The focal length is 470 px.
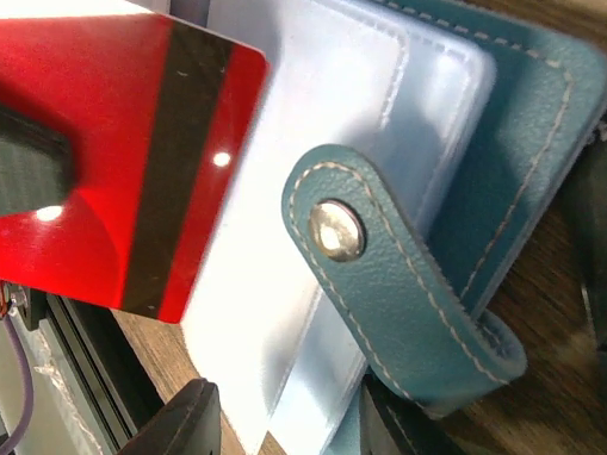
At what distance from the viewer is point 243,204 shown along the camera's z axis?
0.096 m

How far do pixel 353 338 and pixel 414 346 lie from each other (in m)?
0.010

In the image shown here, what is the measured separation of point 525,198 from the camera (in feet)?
0.205

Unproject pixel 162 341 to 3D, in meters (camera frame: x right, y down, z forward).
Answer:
(-0.055, 0.044, 0.177)

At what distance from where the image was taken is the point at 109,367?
0.235 m

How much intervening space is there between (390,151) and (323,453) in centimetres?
6.9

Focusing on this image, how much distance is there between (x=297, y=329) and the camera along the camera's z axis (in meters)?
0.088

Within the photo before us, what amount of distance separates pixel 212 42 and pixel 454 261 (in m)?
0.053

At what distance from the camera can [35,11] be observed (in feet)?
0.249

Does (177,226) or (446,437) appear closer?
(446,437)

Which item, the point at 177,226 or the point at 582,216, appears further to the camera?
the point at 177,226

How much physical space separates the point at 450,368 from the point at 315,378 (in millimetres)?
31

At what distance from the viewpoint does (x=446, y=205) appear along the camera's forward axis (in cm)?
7.0

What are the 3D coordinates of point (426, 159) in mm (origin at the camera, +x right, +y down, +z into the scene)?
(17, -9, 64)

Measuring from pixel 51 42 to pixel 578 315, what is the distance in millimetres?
95

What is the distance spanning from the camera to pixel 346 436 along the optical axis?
0.096m

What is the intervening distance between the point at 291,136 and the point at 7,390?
60.1cm

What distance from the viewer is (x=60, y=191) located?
93mm

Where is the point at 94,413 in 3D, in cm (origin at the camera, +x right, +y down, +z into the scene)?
(-12.3, 11.0, 26.5)

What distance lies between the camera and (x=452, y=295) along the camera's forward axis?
2.43 inches
